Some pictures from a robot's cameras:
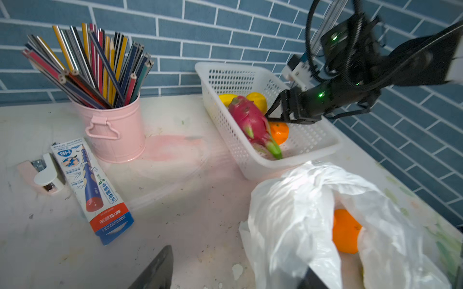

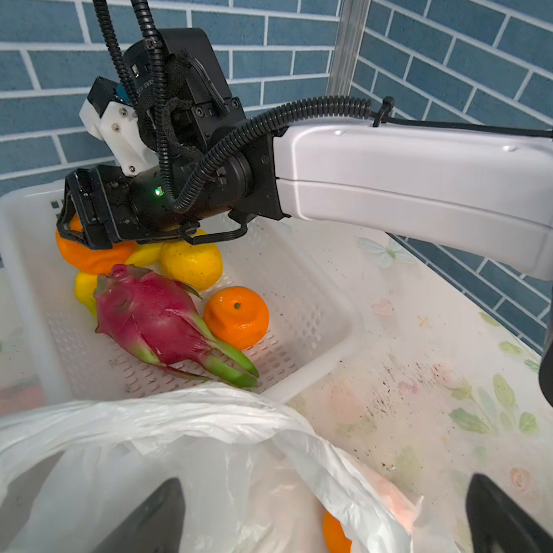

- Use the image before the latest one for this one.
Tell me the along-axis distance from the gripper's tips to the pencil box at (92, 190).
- 15.2 centimeters
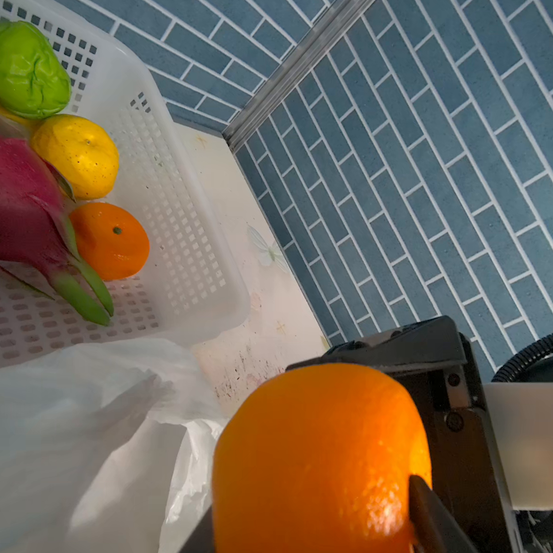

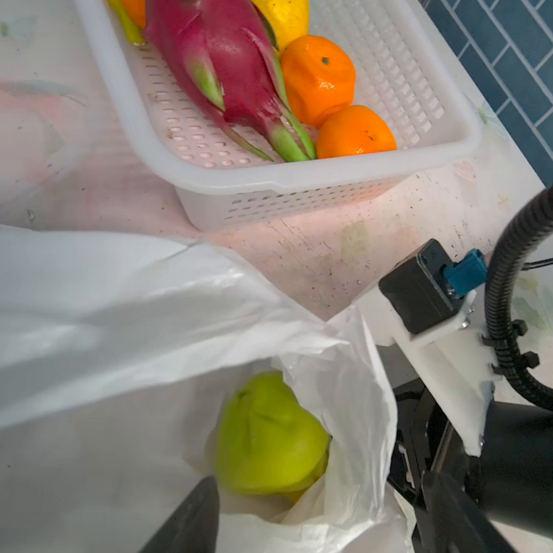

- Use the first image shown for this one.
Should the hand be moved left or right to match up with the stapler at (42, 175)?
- Left
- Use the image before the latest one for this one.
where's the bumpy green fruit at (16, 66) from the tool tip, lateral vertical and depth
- 25.5 centimeters to the left, 13.3 centimeters up, 27.4 centimeters forward
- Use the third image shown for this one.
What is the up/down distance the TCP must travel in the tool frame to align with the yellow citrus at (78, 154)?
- 6.8 centimeters up
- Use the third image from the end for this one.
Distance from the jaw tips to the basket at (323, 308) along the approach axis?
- 27.0 centimeters
